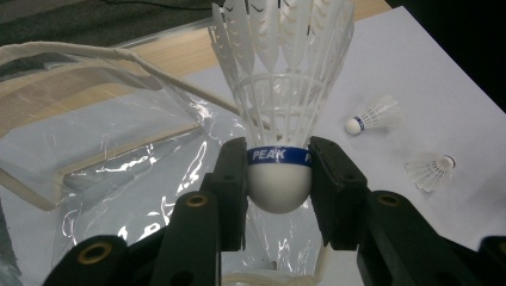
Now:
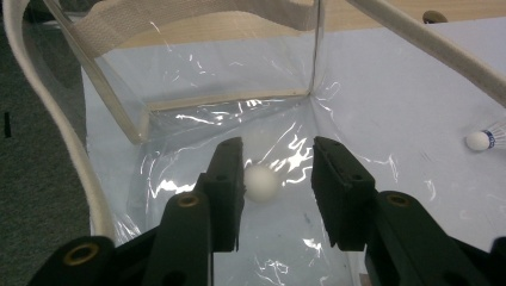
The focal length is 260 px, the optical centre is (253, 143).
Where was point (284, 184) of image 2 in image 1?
hidden
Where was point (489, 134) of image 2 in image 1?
[358, 119]
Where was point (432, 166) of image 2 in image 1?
hidden
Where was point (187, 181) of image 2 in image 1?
[110, 229]
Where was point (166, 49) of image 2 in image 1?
[68, 116]
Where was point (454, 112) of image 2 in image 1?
[333, 107]
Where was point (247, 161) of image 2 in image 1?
[163, 198]
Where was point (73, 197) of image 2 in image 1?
hidden
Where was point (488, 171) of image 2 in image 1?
[368, 147]
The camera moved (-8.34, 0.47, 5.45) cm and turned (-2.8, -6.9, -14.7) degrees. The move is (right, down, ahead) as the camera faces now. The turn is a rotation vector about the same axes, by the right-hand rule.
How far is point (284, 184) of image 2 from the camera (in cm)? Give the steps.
In image 1: hidden, so can't triangulate
Depth ≈ 29.7 cm
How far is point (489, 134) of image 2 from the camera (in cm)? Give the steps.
In image 1: (358, 119)
Lens distortion: small
Corrected for the turn = (358, 119) rotated by (2.8, 6.9, 14.7) degrees = (401, 138)
Disparity in x = 401 − 489 = -88 px
Pixels from centre = 401 − 253 = 148 px
Depth = (focal length × move right − pixels from centre × move ahead) / disparity = (260 × (-8.34) − 148 × 5.45) / (-88) = (-2168.4 − 806.6) / (-88) = -2975 / (-88) = 33.8 cm
